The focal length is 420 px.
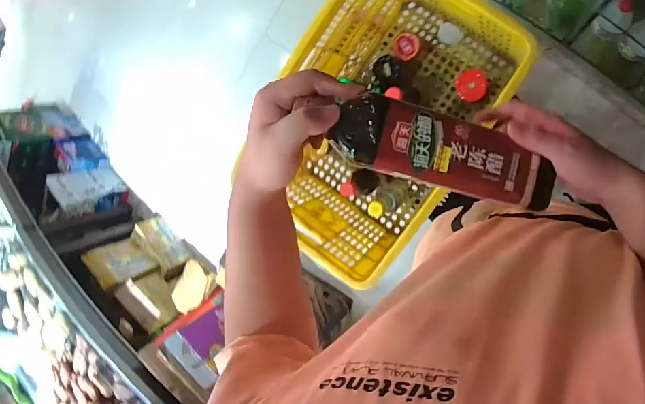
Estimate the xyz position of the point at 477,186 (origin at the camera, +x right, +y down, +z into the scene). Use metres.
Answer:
(0.132, -0.013, 0.340)

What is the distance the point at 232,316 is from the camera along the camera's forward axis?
1.424 ft

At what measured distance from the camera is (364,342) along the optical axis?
294mm

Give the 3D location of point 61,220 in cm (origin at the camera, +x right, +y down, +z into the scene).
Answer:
(-133.2, 10.0, 180.0)

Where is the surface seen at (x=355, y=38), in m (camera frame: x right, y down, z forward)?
(0.062, -0.366, 0.891)

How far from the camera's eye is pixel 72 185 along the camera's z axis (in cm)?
196.1

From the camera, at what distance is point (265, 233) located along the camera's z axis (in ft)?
1.290

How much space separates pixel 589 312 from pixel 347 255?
61.3 cm

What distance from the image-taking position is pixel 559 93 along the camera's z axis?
1.280 metres

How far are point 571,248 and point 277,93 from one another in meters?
0.309

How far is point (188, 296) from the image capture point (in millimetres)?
1665

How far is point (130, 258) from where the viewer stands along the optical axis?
1849 millimetres

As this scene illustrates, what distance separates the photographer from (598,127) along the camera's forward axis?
1.391 metres

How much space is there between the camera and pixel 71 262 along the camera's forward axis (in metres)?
1.675
